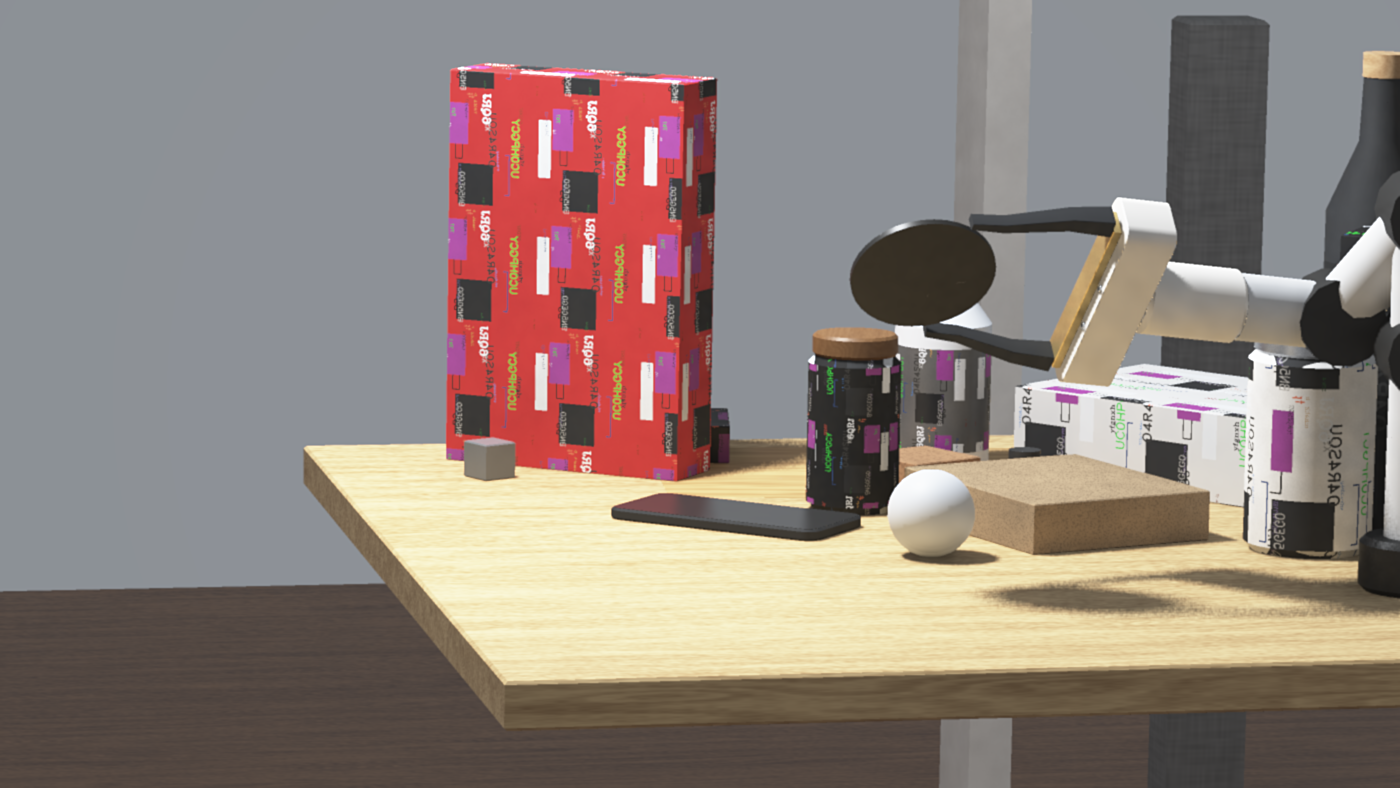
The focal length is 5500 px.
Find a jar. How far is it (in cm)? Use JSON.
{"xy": [1308, 454], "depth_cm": 360.7}
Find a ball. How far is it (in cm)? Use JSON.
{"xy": [931, 513], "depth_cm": 357.4}
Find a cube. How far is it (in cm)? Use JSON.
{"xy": [489, 459], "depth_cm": 386.4}
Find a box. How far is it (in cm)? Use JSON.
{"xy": [1077, 504], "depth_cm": 362.9}
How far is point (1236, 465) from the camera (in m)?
3.814
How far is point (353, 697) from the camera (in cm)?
756.6
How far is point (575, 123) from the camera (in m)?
3.874
